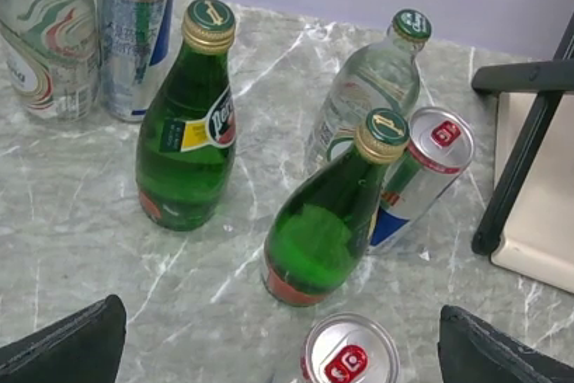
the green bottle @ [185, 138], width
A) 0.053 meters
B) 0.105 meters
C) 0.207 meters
A)
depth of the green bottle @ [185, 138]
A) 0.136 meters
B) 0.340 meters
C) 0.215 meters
B)
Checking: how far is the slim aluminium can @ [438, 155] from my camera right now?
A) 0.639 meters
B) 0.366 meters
B)
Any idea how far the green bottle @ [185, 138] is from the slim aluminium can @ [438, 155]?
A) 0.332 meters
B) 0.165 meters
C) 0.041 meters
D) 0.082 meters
B)
